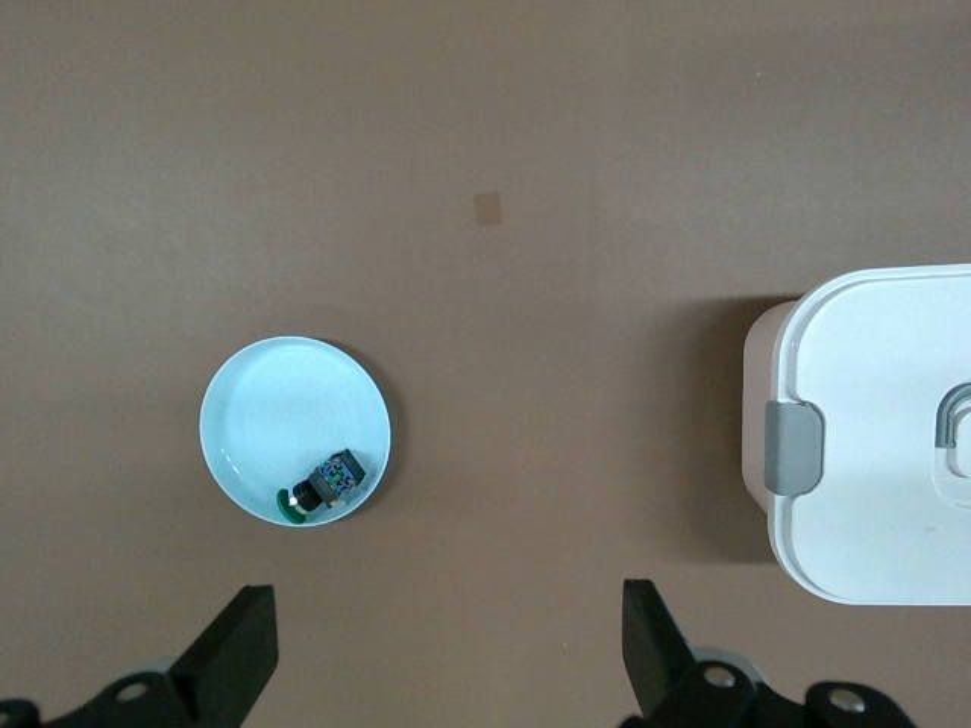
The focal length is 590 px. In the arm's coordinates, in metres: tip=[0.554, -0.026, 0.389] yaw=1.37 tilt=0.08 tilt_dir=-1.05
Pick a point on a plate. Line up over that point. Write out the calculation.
Plate: at (292, 401)
Going straight down, the gripper lands at: (503, 377)
Gap right in the picture ≈ -0.206 m
Gap up in the picture ≈ -0.020 m
Picture right, in the arm's axes = (cos(yaw), sin(yaw)) = (cos(1.37), sin(1.37)) = (0.199, 0.980)
Picture up, in the arm's axes = (-sin(yaw), cos(yaw)) = (-0.980, 0.199)
Move = gap right × picture right + gap up × picture up = -0.206 × (0.199, 0.980) + (-0.020) × (-0.980, 0.199) = (-0.021, -0.206) m
New position = tip + move = (0.554, -0.026) + (-0.021, -0.206) = (0.533, -0.232) m
Distance to move = √((-0.021)² + (-0.206)²) = 0.207 m
Lined up before the move (within 0.02 m)? 0.207 ≥ 0.02, so no
